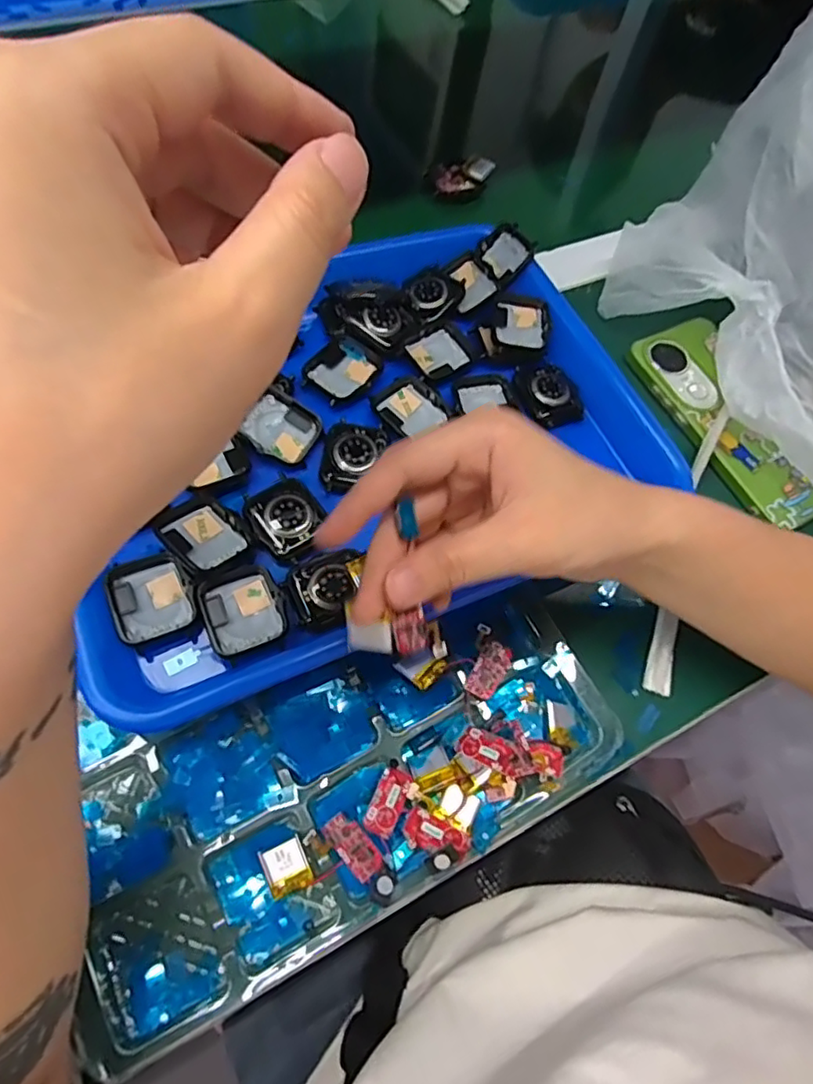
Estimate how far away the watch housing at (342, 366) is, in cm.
36.5
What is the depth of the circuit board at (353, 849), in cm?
27.3
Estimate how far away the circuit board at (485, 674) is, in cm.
30.7
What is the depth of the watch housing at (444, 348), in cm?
38.1
